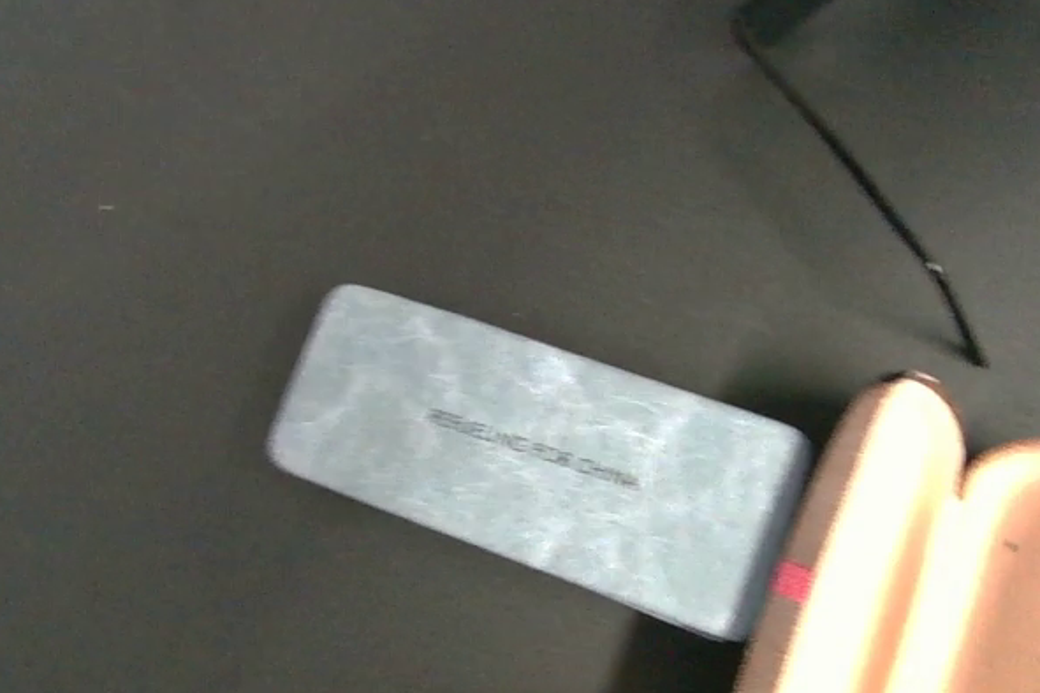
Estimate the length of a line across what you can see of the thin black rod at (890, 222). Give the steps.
Actual span: about 14.1 cm
Edge pixels: (738, 16), (987, 355)
Apparent span = sqrt((987 - 738)^2 + (355 - 16)^2) = 421 px
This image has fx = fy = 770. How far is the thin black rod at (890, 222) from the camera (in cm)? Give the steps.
Distance from the camera = focal length * actual span / apparent span = 770 * 14.1 / 421 = 25.8 cm
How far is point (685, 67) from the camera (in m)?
0.291
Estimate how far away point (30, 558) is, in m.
0.285
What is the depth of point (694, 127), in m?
0.285
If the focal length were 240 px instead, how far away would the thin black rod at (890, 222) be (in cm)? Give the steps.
Distance from the camera = focal length * actual span / apparent span = 240 * 14.1 / 421 = 8.0 cm
